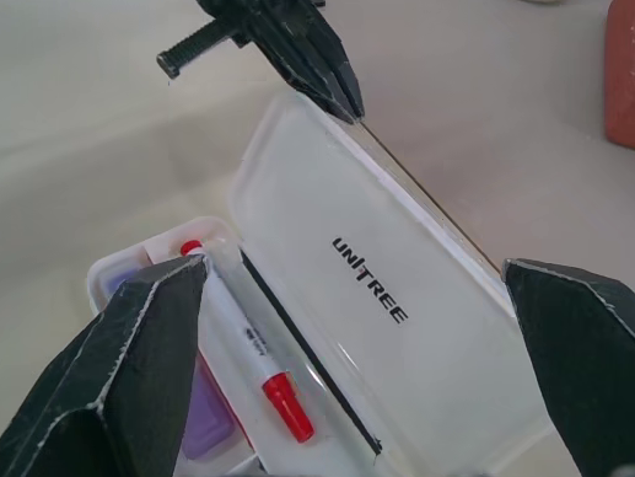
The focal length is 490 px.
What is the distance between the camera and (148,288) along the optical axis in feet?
0.251

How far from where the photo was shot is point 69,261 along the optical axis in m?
0.281

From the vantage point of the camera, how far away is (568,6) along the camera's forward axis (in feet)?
1.701

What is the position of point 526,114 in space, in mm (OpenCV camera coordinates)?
(174, -103, 396)

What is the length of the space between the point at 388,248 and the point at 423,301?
29 millimetres

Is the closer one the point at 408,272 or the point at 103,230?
the point at 408,272

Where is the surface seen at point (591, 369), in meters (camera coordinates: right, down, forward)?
(0.041, 0.020, 0.073)

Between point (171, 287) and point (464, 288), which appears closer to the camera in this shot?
point (171, 287)

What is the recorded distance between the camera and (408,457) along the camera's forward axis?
0.752 feet

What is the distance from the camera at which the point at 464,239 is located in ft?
1.032

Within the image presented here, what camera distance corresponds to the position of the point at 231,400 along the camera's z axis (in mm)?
240

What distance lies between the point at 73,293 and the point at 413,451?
7.74 inches

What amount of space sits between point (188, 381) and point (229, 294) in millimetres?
187

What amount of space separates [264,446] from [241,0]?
0.210 metres

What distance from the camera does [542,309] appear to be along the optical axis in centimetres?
8.7

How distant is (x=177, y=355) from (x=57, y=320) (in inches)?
8.30

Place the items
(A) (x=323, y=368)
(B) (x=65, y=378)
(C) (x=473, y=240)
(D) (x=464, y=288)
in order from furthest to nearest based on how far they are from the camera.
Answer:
(C) (x=473, y=240) > (A) (x=323, y=368) > (D) (x=464, y=288) > (B) (x=65, y=378)

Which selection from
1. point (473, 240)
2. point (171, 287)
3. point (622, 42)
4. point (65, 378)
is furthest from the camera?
point (622, 42)

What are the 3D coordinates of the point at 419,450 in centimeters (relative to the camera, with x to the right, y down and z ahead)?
(4.7, 9.7, 22.5)

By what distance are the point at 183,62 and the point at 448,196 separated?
197 mm

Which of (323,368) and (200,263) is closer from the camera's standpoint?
(200,263)

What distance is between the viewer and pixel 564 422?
0.266ft

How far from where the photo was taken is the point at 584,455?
3.00 inches
